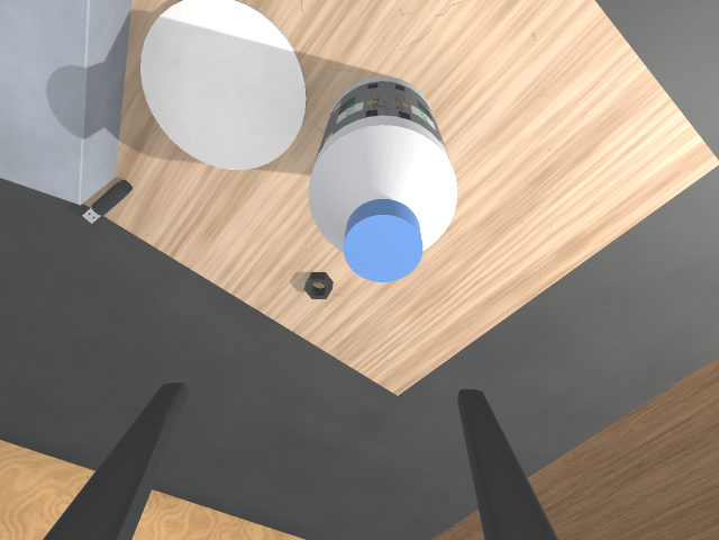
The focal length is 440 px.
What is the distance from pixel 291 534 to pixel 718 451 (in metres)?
1.908

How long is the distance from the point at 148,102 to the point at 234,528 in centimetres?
51.4

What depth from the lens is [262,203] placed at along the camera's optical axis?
0.315 m

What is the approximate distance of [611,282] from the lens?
344 mm

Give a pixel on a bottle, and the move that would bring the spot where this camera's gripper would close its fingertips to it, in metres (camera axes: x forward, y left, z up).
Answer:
(382, 179), offset (0.052, -0.019, 0.070)

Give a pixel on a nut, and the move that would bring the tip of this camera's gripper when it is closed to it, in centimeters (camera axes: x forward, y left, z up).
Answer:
(318, 291), offset (22.9, 2.2, 1.7)

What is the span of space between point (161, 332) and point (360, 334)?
0.574 feet

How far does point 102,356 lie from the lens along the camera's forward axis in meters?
0.410

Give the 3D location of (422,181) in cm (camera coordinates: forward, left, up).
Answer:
(18.1, -2.6, 3.6)

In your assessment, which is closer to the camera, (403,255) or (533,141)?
(403,255)

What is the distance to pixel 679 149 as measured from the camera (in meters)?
0.283

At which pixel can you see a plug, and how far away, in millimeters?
(108, 200), 305 millimeters

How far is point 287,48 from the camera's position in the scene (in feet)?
0.836

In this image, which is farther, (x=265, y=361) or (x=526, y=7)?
(x=265, y=361)

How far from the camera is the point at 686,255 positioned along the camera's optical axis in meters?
0.328

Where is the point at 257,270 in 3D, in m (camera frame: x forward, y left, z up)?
(0.349, 0.080, 0.000)

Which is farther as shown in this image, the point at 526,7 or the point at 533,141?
the point at 533,141

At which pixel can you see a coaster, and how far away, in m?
(224, 82), 0.266 m

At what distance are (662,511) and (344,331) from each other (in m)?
2.346

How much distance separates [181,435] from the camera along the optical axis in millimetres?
475

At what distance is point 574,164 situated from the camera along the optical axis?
29.1 cm

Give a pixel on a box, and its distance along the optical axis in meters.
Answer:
[62, 93], 0.233 meters
